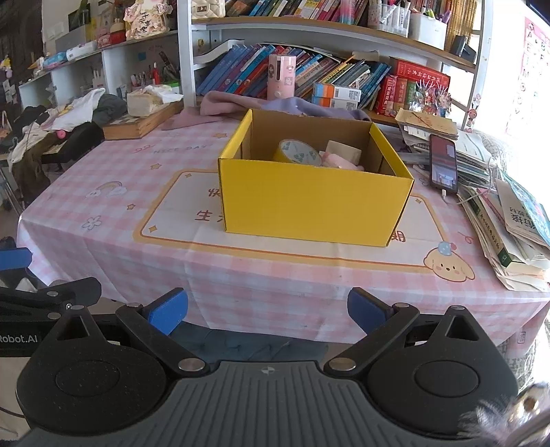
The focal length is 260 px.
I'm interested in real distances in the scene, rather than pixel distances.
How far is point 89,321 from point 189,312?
0.39m

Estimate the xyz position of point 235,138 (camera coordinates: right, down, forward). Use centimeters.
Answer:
(-4.4, -13.0, 35.0)

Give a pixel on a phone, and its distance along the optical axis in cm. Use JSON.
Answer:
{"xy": [443, 163], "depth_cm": 49.1}

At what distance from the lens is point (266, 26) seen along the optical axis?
2.185 feet

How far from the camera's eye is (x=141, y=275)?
0.38m

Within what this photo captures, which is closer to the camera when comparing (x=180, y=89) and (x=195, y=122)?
(x=195, y=122)

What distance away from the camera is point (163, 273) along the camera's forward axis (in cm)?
35.6

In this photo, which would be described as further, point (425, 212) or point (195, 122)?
point (195, 122)

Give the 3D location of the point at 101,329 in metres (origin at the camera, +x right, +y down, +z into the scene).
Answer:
(-0.056, 0.034, 0.070)

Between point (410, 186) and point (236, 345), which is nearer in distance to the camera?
point (410, 186)

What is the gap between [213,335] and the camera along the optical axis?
3.023 ft

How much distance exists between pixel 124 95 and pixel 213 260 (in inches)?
39.87

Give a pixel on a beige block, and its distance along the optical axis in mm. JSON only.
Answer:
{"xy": [343, 149], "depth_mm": 416}

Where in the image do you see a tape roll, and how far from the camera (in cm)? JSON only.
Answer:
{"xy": [298, 151], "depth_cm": 42.7}

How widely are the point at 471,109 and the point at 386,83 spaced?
31.1cm

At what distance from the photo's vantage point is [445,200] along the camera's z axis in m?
0.47

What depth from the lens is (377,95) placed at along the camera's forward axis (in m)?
0.73

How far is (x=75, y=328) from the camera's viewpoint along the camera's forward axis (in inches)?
2.52

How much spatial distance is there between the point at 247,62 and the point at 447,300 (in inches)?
33.68

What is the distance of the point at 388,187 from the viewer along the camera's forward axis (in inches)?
11.31
